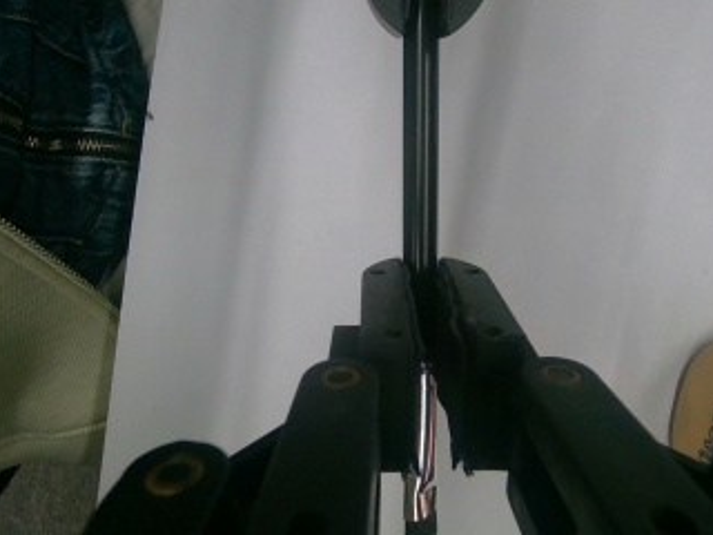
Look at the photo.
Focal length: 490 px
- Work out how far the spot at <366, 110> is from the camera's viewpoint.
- Roughly 8.2 in.
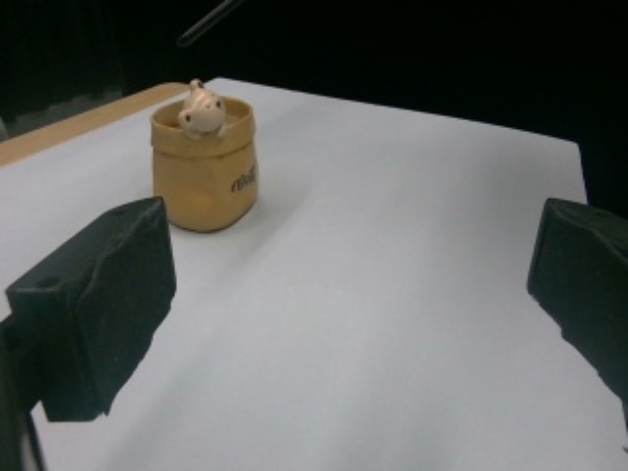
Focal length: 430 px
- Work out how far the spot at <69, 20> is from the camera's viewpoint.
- Roughly 83.7 in.
